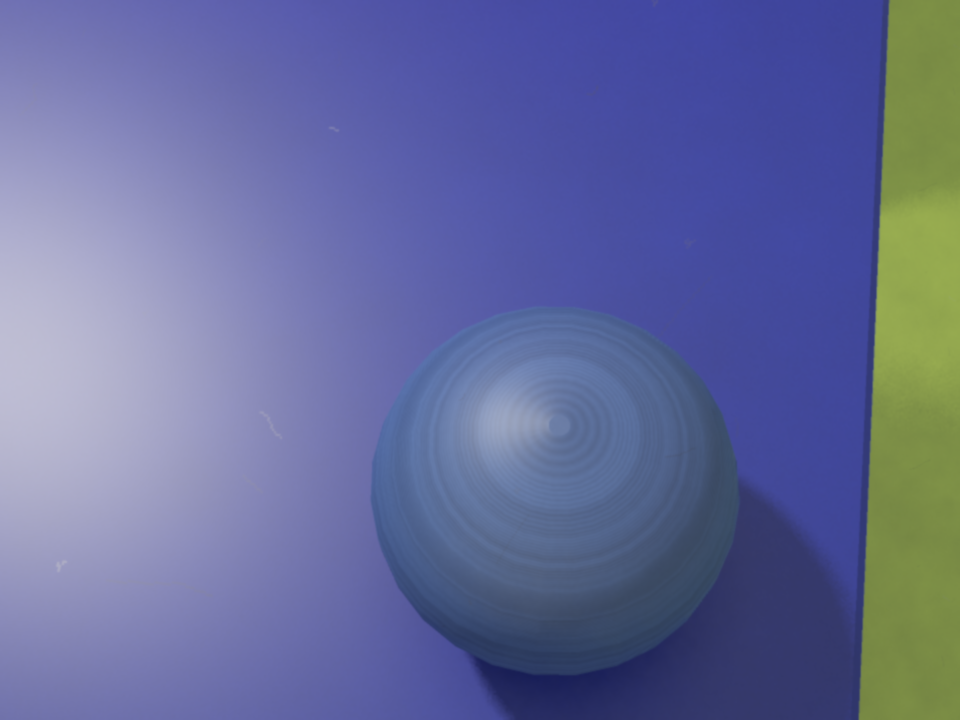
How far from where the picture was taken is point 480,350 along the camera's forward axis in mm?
231

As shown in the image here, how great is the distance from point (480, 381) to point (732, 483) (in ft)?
0.157

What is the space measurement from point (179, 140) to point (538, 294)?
9.3 centimetres

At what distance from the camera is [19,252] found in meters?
0.307

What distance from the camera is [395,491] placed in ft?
0.753

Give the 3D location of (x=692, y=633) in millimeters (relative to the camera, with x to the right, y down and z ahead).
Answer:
(42, 55, 270)

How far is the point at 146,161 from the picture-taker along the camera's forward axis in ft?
1.036

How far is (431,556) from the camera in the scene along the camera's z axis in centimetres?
22.4

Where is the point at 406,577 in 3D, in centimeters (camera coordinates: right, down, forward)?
(-1.3, 3.7, 23.3)

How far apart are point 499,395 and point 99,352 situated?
0.115m

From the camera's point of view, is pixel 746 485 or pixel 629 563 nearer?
pixel 629 563

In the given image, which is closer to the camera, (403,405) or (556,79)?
(403,405)

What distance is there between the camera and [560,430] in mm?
217

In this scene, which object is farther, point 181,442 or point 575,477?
point 181,442

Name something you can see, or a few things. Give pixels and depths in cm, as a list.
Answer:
- ball (554, 490): 21.4 cm

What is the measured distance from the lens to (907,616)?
1.024 meters

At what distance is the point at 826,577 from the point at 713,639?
1.05 inches

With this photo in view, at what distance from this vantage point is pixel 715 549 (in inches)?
9.04
